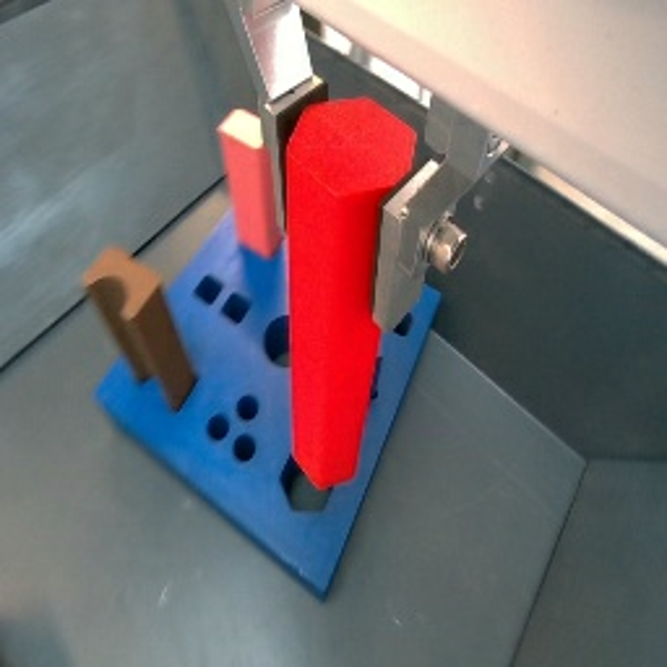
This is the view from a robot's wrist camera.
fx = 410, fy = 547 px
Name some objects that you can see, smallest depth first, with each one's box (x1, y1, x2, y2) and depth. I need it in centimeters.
- brown wooden block: [83, 248, 195, 409]; 27.5 cm
- blue board with holes: [96, 214, 440, 597]; 32.9 cm
- pink rectangular block: [216, 109, 281, 258]; 34.0 cm

